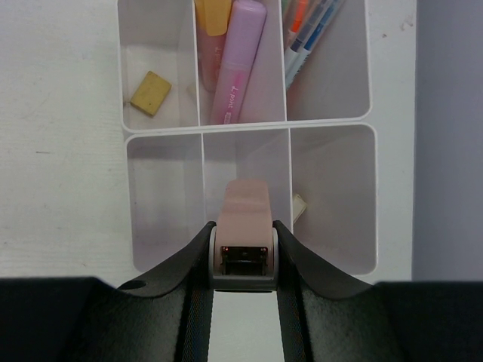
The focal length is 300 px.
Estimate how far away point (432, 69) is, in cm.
39.3
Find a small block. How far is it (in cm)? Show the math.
Location: (153, 90)
Endpoints: (140, 110), (160, 77)
Apparent size = √((160 − 140)² + (110 − 77)²) = 39 px
Physical size ≈ 3.3 cm
Depth = focal length × physical size / apparent size = 300 × 3.3 / 39 = 25.4 cm
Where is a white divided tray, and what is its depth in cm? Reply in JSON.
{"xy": [330, 173], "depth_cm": 22.0}
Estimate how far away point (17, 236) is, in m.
0.23
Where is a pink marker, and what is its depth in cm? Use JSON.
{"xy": [249, 13], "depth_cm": 19.3}
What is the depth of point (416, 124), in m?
0.41
